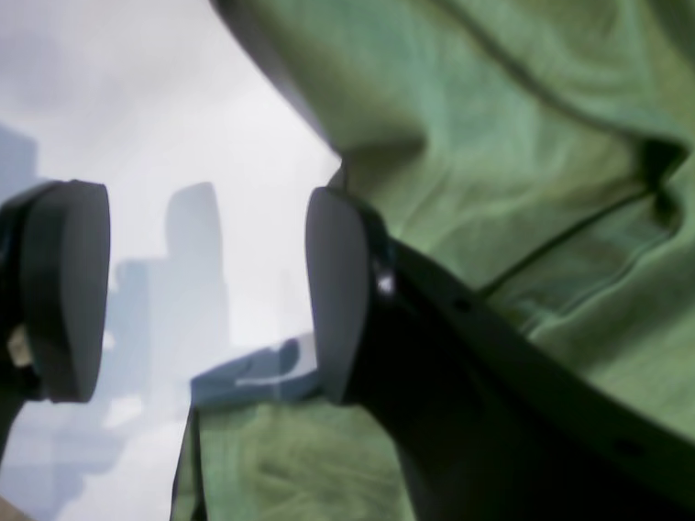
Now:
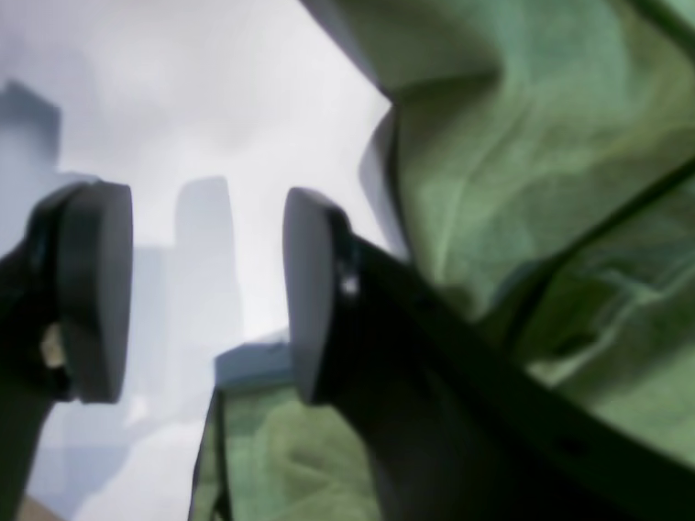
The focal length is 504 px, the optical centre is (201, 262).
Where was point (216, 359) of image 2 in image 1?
[192, 380]
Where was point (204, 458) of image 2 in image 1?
[183, 471]
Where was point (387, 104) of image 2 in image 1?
[338, 160]
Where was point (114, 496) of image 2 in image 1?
[101, 513]
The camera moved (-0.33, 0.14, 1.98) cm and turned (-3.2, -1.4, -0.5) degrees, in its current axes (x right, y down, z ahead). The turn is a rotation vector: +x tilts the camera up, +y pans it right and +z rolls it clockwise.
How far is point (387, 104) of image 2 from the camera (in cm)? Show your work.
In image 1: (338, 160)
Lens distortion: small
Without the rotation = (338, 160) rotated by (3.2, 1.4, 0.5) degrees = (354, 131)
Disparity in x = 354 - 387 = -33 px
Pixels from centre = 354 - 201 = 153 px
Depth = (focal length × move right - pixels from centre × move ahead) / disparity = (504 × (-0.33) - 153 × 1.98) / (-33) = (-166.32 - 302.94) / (-33) = -469.26 / (-33) = 14.2 cm
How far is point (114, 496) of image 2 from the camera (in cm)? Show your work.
In image 1: (101, 513)
Lens distortion: small
Without the rotation = (101, 513) rotated by (3.2, 1.4, 0.5) degrees = (114, 477)
Disparity in y = 477 - 496 = -19 px
Pixels from centre = 477 - 262 = 215 px
Depth = (focal length × move down - pixels from centre × move ahead) / disparity = (504 × 0.14 - 215 × 1.98) / (-19) = (70.56 - 425.7) / (-19) = -355.14 / (-19) = 18.7 cm
